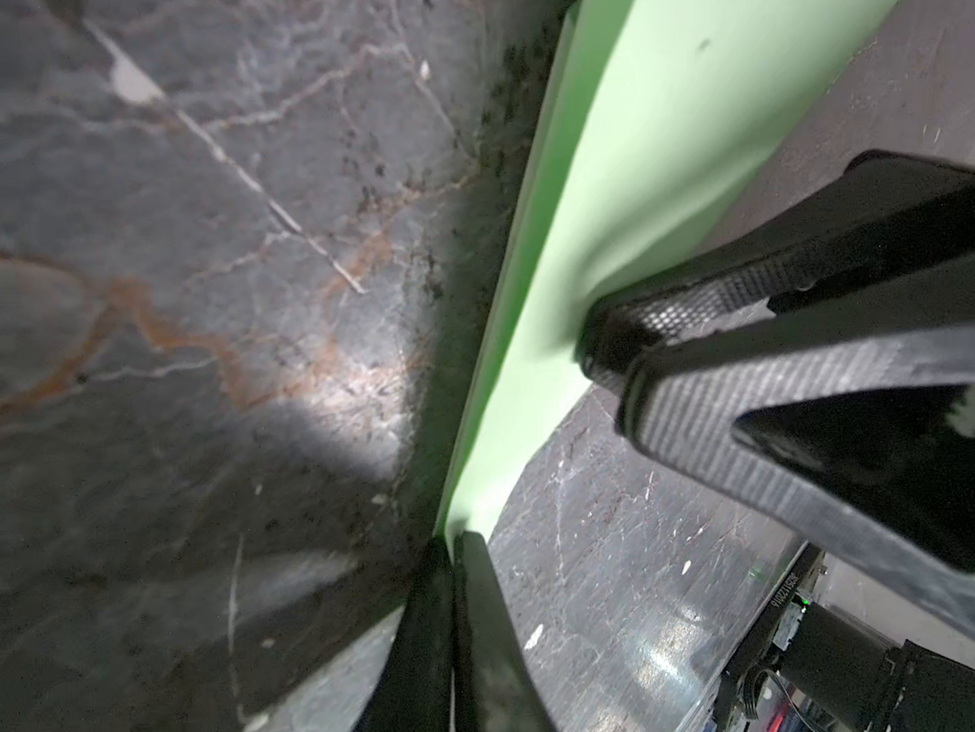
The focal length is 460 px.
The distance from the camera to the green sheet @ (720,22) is 7 cm.
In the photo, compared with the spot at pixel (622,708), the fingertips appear higher.
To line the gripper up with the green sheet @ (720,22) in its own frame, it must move 9 cm up.
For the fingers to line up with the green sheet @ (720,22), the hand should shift 4 cm right.
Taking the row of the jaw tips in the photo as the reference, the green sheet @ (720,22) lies above it.
